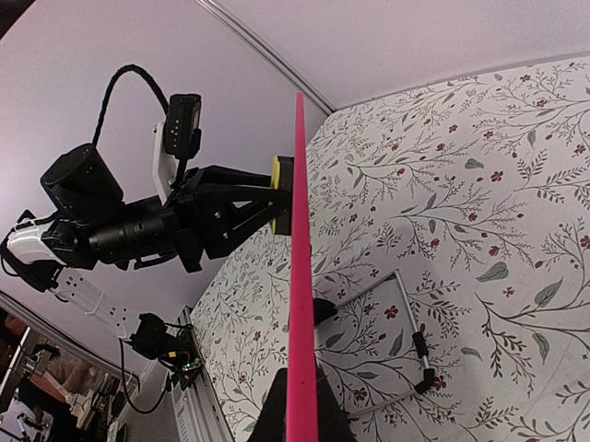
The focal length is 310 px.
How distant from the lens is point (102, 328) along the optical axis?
742mm

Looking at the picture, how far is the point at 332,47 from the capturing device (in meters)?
0.678

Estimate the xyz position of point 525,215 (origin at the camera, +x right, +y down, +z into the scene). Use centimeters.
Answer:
(23.0, -0.4, 25.8)

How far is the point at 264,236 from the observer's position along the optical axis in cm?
72.1

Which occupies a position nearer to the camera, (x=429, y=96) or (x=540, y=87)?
(x=540, y=87)

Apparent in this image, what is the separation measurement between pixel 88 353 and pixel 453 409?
92.2 centimetres

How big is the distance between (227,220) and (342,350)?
0.206 meters

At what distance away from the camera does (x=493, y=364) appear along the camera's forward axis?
0.673 ft

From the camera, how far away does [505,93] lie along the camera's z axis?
1.209 feet

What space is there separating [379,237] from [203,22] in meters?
0.779

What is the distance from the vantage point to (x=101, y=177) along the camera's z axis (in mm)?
242

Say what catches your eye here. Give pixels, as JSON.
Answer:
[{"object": "wire stand", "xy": [422, 345]}]

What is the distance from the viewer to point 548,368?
166 mm

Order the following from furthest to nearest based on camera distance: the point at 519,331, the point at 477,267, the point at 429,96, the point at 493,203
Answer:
1. the point at 429,96
2. the point at 493,203
3. the point at 477,267
4. the point at 519,331

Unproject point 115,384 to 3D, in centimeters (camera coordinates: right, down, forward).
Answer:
(-71.3, 65.0, 98.0)

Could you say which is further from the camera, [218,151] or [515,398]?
[218,151]

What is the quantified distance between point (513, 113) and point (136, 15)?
911mm

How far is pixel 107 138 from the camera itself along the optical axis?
2.271 feet
